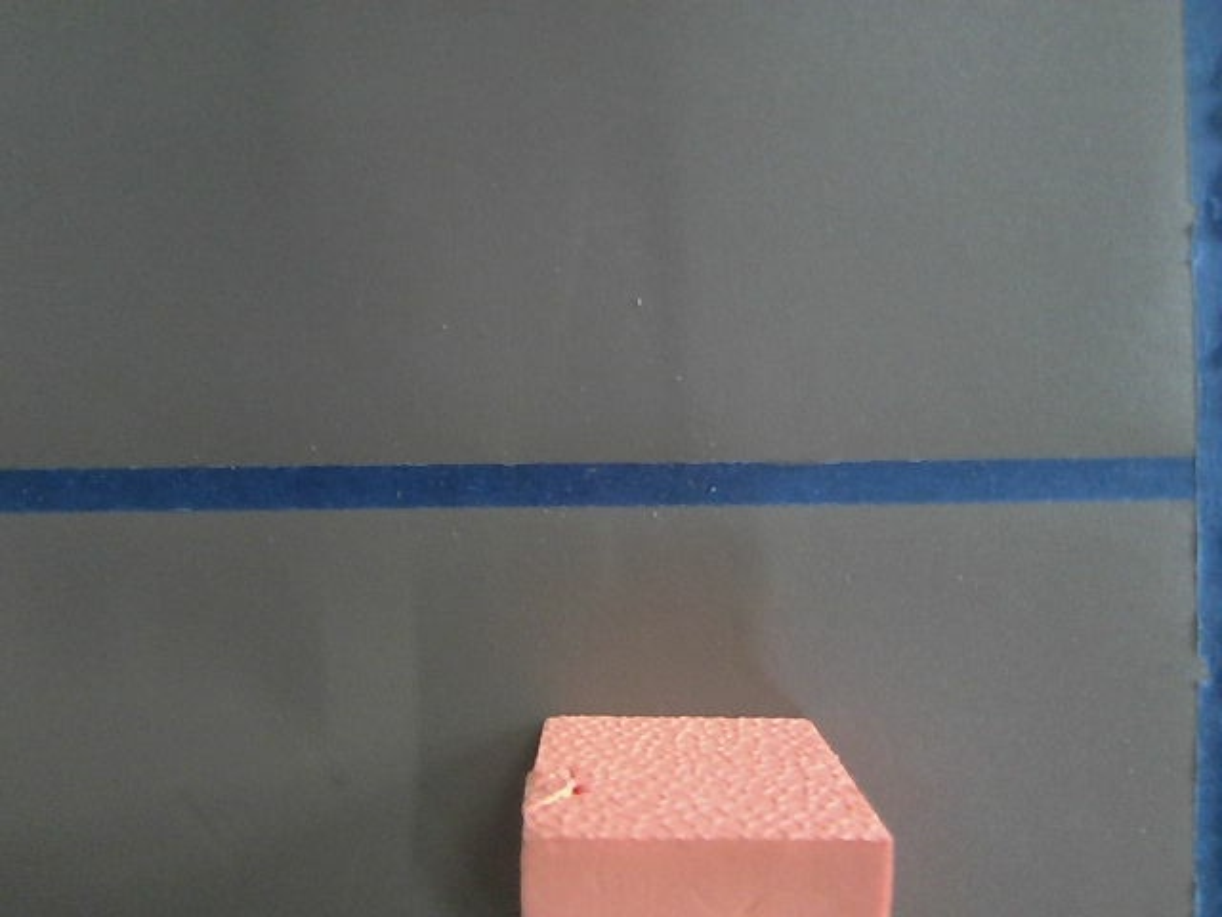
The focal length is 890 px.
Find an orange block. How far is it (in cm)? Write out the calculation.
Position in the image: (655, 816)
Edges: (524, 816), (877, 816)
Apparent size = 877 − 524 = 353 px
True size ≈ 5.9 cm
Distance from the camera = focal length × true size / apparent size = 890 × 5.9 / 353 = 14.9 cm
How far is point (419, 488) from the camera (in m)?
0.197
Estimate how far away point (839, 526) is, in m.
0.198
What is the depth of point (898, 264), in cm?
19.6
